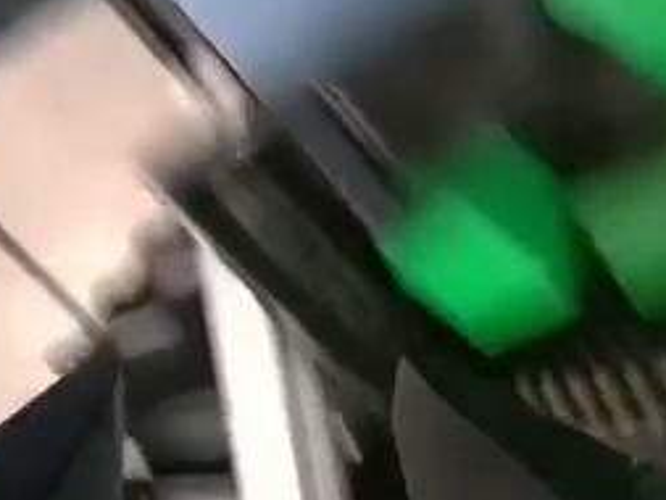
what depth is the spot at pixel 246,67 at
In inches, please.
9.2in
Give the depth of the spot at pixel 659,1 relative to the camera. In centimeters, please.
16.0cm
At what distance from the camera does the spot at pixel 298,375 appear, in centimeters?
22.1cm
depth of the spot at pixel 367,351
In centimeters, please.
22.3cm
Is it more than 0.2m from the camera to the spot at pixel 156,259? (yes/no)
yes
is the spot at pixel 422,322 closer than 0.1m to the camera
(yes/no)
no
